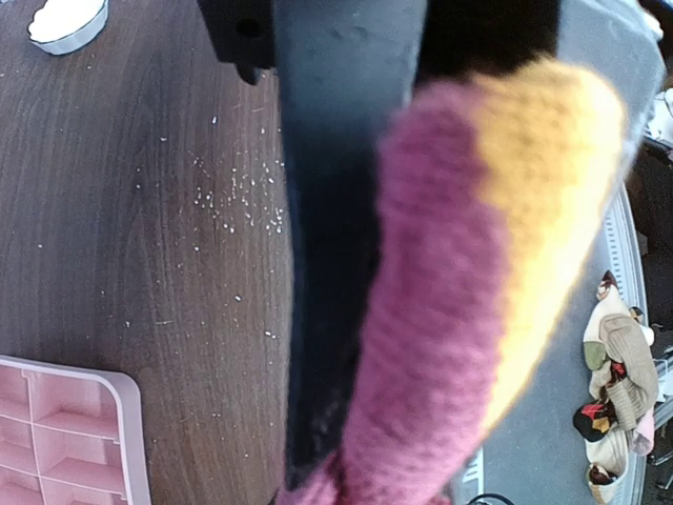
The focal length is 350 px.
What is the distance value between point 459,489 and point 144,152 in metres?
0.59

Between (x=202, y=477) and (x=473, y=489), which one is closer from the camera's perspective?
(x=202, y=477)

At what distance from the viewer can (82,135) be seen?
35.5 centimetres

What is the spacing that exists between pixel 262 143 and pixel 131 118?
18.2 cm

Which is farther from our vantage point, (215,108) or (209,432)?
(215,108)

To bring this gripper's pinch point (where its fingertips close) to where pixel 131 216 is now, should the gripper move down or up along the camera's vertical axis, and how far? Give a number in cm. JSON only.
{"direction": "up", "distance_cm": 10.7}

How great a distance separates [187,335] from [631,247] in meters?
0.77

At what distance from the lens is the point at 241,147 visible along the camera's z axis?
40.2cm

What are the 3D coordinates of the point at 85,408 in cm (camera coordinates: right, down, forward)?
(-29.5, 16.5, 30.4)

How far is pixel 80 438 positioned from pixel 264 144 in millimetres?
419

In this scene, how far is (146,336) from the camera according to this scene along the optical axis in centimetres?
34.3

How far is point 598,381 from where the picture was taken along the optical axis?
46.0 cm

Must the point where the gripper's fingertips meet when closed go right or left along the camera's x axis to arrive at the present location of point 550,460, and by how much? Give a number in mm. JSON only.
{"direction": "right", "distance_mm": 317}

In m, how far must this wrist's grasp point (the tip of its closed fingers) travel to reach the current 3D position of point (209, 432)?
0.32

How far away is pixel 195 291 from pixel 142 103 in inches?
10.31

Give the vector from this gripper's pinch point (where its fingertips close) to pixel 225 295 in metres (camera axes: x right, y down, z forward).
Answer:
(-0.133, -0.018, 0.278)

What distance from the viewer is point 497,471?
408 mm

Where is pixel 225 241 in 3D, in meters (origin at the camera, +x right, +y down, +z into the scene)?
(-0.135, -0.024, 0.381)

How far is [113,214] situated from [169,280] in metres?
0.11

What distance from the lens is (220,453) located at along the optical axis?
339 mm

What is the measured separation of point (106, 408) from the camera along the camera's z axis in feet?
1.02

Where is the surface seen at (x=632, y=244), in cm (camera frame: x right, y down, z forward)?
(57.5, -3.7, 55.0)

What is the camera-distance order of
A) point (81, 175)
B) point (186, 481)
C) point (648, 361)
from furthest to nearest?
1. point (648, 361)
2. point (81, 175)
3. point (186, 481)

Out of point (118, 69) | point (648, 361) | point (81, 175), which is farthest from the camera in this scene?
point (648, 361)

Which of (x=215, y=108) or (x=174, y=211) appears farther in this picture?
(x=215, y=108)

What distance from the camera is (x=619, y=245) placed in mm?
537

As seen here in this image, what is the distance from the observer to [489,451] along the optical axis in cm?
40.9
